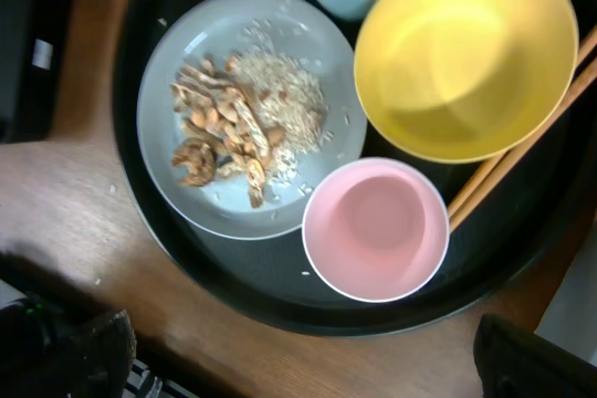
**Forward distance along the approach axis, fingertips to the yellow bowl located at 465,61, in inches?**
That'd be 7.5 inches.

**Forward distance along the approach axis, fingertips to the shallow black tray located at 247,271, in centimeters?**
About 17.5 centimeters.

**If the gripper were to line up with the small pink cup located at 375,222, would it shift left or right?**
Hmm, right.

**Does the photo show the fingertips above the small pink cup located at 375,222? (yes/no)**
No.

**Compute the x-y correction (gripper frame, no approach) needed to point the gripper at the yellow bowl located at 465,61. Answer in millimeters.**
The alignment correction needed for the yellow bowl located at 465,61 in the gripper's frame is 112 millimeters right and 55 millimeters up.

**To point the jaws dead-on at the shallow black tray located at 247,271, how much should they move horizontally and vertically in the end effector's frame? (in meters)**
It's 0.047 meters left and 0.109 meters down in the gripper's frame.

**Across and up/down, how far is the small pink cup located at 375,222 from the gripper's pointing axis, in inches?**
The in-plane displacement from the gripper axis to the small pink cup located at 375,222 amounts to 2.1 inches right and 2.2 inches down.

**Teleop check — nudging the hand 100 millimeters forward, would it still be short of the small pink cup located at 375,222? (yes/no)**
Yes.

